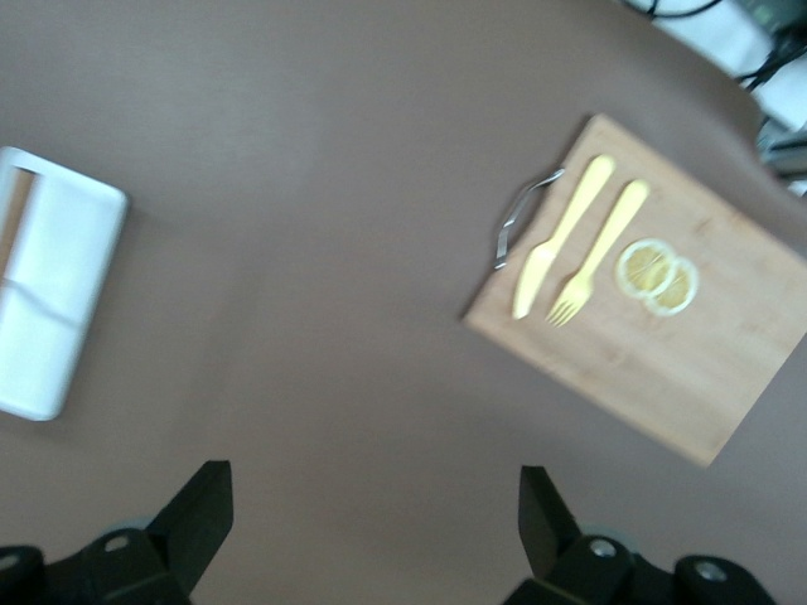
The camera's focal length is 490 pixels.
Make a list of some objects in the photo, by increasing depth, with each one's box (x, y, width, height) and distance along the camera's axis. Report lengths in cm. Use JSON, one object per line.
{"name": "brown wooden stick", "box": [0, 169, 37, 107], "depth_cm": 35.8}
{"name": "white rectangular tray", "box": [0, 147, 127, 274], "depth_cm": 44.8}
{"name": "yellow knife", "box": [512, 155, 103, 164], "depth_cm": 48.3}
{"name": "yellow fork", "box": [546, 180, 103, 146], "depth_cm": 49.1}
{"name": "lemon slice", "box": [615, 238, 61, 61], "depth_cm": 50.2}
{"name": "lemon slice", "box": [643, 257, 56, 59], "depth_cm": 51.1}
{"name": "wooden cutting board", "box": [465, 116, 342, 349], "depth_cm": 53.2}

